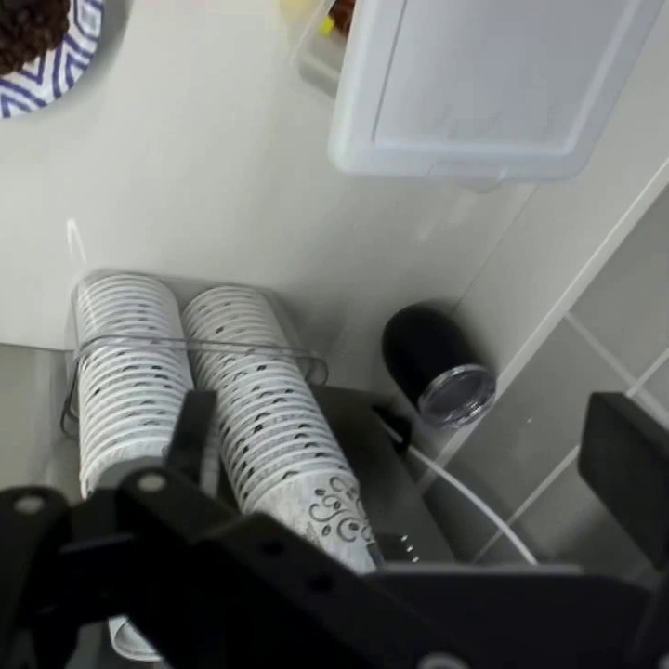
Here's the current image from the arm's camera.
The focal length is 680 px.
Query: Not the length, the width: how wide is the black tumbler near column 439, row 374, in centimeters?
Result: 7.7 cm.
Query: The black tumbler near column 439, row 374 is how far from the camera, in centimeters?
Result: 64.0 cm.
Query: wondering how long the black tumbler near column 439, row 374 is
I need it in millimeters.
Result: 131 mm.
